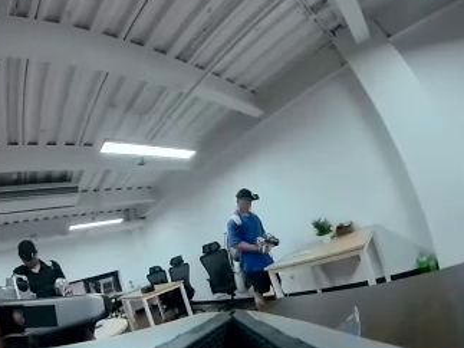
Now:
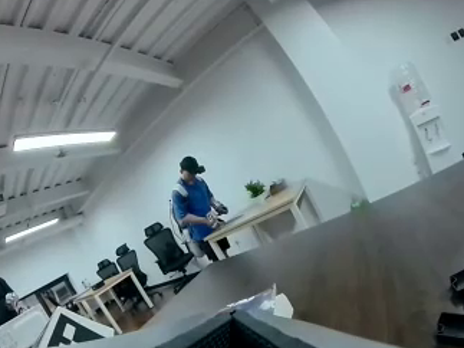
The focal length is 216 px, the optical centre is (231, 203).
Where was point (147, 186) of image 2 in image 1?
[211, 205]
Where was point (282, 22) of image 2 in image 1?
[366, 64]
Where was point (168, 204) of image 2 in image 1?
[225, 229]
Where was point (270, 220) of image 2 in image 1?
[333, 263]
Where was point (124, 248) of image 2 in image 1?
[178, 259]
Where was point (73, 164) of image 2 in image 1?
[148, 173]
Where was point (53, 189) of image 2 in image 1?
[124, 191]
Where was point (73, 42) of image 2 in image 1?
[169, 63]
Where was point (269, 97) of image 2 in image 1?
[347, 137]
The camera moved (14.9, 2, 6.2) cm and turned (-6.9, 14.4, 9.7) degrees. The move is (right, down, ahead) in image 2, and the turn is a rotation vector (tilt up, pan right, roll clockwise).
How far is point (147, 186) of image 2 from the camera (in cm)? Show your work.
Same point in image 1: (211, 205)
Lens distortion: small
Corrected for the turn = (211, 205) rotated by (6.9, -14.4, -9.7) degrees = (152, 187)
Disparity in x = 152 - 147 = 5 px, too small to triangulate
Depth by eye ~ 368.5 cm
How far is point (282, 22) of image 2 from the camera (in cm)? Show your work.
Same point in image 1: (366, 64)
Lens distortion: too large to triangulate
Depth by eye ~ 194.0 cm
